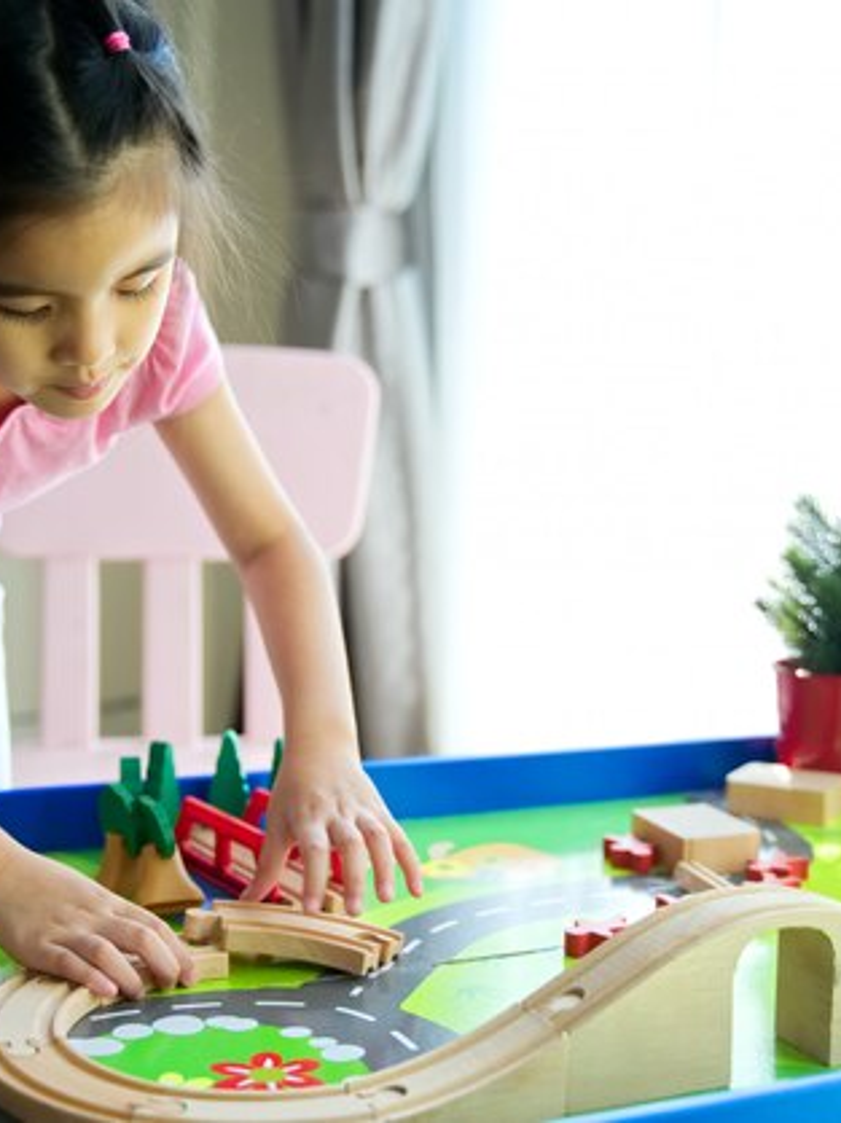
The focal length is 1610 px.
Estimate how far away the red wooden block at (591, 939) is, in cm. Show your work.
Edges: (565, 959), (624, 917)
Physical span ≈ 3.2 cm
Span in the image = √((624 − 565)² + (959 − 917)²) = 72 px
Depth = focal length × physical span / span in the image = 1610 × 3.2 / 72 = 71.6 cm
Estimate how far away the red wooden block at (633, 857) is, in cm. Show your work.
Edges: (603, 855), (656, 855)
Physical span ≈ 2.9 cm
Span in the image = 656 − 603 = 53 px
Depth = focal length × physical span / span in the image = 1610 × 2.9 / 53 = 88.1 cm
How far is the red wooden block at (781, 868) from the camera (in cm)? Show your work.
Edges: (747, 866), (809, 873)
Physical span ≈ 3.2 cm
Span in the image = √((809 − 747)² + (873 − 866)²) = 62 px
Depth = focal length × physical span / span in the image = 1610 × 3.2 / 62 = 83.1 cm
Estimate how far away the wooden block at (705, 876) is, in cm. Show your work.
Edges: (677, 865), (729, 887)
Physical span ≈ 2.9 cm
Span in the image = √((729 − 677)² + (887 − 865)²) = 56 px
Depth = focal length × physical span / span in the image = 1610 × 2.9 / 56 = 83.4 cm
